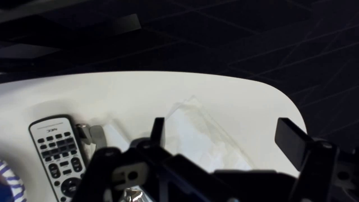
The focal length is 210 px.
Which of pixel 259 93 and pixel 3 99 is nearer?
pixel 3 99

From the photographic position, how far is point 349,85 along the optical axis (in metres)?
1.380

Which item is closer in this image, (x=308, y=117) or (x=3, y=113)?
(x=3, y=113)

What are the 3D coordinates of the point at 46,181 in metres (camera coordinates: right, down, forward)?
(-0.190, 0.114, 0.292)

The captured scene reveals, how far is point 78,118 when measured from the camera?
0.283 metres

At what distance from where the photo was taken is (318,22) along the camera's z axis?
48.26 inches

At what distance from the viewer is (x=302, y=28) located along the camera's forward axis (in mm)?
1208

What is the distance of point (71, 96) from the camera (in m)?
0.275

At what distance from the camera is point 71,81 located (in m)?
0.272

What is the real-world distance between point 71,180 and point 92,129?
0.073 meters

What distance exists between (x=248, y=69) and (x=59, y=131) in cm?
108.1

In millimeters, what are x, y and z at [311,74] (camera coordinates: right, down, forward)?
(821, -169, 1295)

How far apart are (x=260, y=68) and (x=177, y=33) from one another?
1.719ft

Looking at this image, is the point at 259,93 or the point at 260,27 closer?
the point at 259,93

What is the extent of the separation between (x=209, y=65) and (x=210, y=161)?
0.826m

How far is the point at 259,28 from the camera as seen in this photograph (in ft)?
3.716

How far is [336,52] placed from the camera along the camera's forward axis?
130.1cm
